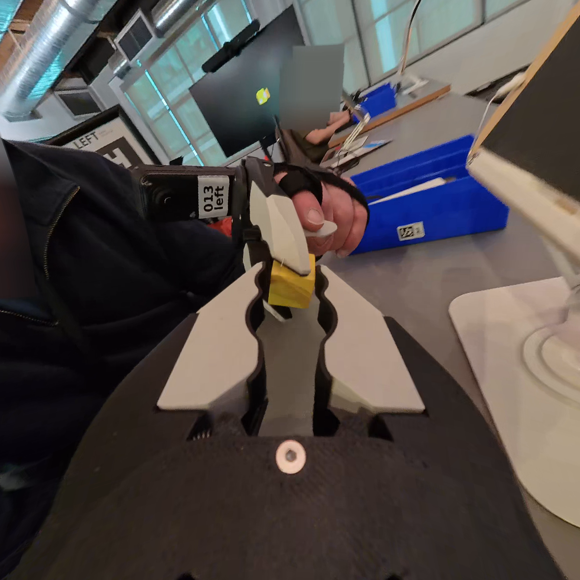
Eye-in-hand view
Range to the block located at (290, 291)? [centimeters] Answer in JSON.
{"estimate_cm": 13.7}
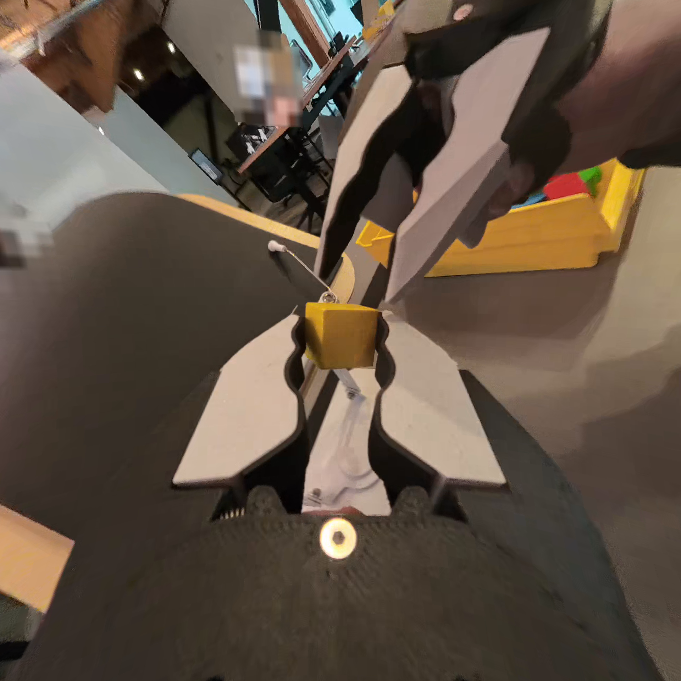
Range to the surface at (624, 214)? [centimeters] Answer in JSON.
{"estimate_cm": 26.6}
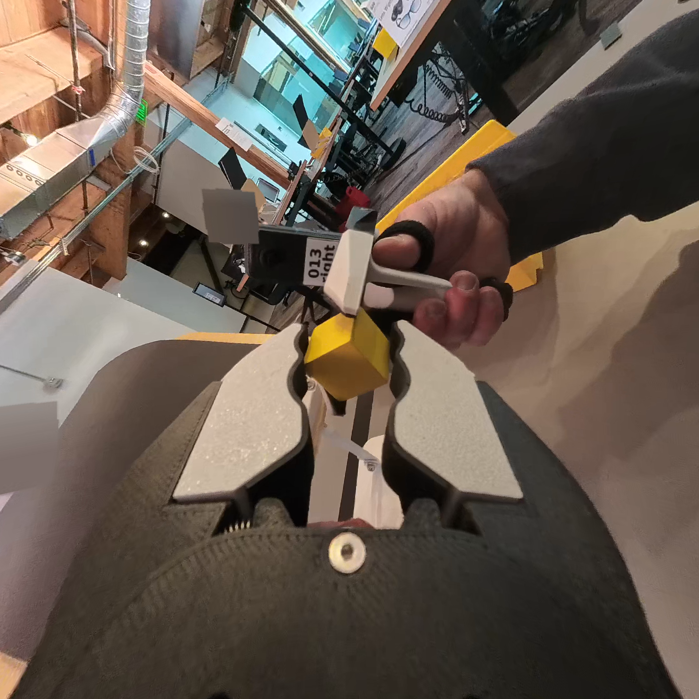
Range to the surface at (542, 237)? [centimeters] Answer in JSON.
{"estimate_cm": 21.6}
